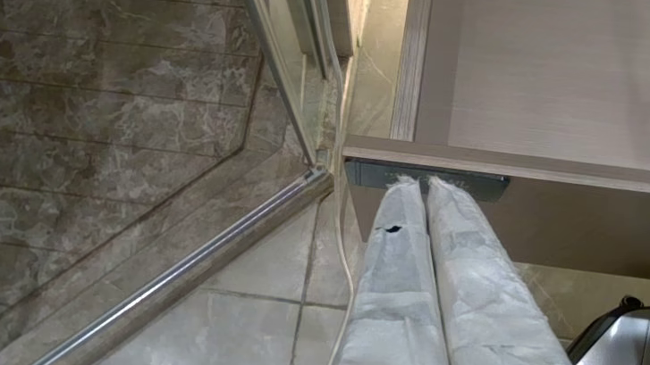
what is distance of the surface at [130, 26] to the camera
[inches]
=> Depth: 33.9 inches.
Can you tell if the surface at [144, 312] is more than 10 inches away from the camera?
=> Yes
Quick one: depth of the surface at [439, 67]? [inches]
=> That's 20.8 inches.
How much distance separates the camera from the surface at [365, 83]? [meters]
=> The camera is 0.796 meters from the surface at [365, 83].
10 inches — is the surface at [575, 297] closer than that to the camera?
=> No
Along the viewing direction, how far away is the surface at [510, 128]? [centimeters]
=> It's 50.5 centimeters away.
